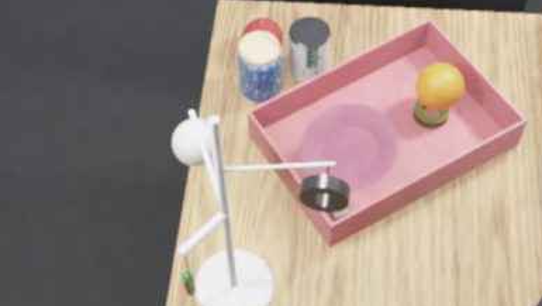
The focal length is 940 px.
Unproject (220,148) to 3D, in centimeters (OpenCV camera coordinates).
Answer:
(-6.3, -0.5, 117.6)

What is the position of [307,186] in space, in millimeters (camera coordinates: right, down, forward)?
(45, 42, 1190)

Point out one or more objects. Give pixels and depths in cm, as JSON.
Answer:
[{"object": "can", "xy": [309, 48], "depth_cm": 166.4}, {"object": "plate", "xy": [351, 144], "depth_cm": 160.4}]

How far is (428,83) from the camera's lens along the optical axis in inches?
64.44

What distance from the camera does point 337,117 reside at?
162.2 centimetres

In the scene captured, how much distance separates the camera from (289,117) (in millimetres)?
1712

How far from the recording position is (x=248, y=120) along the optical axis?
5.423 feet

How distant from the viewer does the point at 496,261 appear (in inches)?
61.50

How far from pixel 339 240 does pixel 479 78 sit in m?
0.378

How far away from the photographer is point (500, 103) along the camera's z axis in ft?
5.430

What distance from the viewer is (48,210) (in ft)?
7.767

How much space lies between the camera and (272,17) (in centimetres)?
184.1
